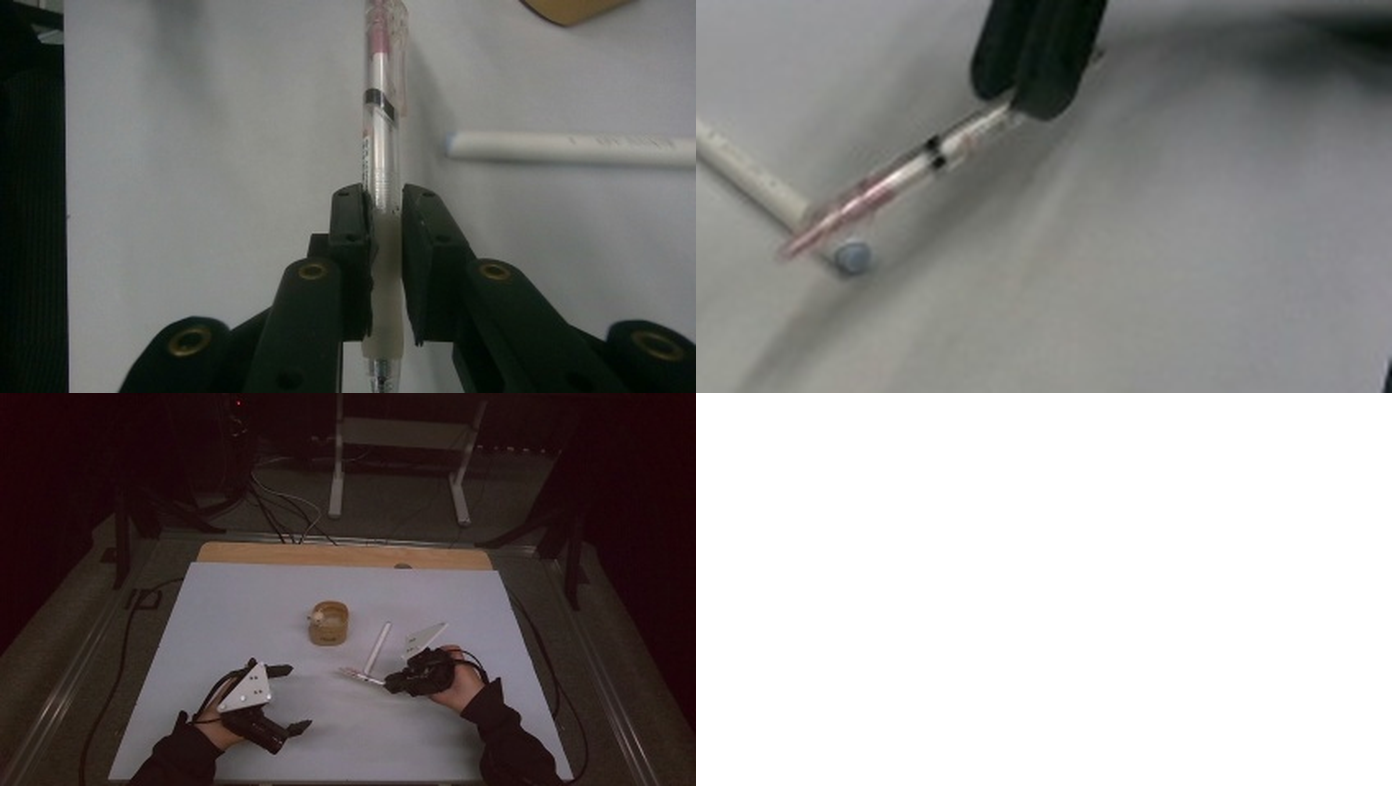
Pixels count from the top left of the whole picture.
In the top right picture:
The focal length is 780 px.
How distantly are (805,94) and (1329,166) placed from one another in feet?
0.75

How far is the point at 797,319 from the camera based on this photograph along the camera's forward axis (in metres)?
0.25

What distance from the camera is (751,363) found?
234 mm

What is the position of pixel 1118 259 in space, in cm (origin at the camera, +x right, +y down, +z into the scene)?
(2.6, 2.3, 28.2)

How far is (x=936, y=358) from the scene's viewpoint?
24.0cm

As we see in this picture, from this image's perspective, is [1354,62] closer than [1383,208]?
No

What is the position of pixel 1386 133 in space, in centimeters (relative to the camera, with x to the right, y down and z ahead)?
(14.0, -2.4, 35.2)

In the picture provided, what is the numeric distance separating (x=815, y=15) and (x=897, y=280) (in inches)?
8.44

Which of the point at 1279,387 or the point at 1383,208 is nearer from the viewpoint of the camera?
the point at 1279,387

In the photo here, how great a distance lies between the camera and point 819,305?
0.26 meters

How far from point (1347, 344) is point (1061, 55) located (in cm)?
12.8

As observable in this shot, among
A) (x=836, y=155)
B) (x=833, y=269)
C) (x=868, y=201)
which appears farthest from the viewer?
(x=836, y=155)

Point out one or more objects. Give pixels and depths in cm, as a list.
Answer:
- white marker (755, 184): 29.0 cm

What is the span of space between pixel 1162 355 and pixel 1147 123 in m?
0.13

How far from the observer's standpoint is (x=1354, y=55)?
0.40 m

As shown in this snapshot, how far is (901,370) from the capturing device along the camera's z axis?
237 millimetres

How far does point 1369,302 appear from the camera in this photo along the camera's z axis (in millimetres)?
273

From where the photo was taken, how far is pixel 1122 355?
0.25 meters
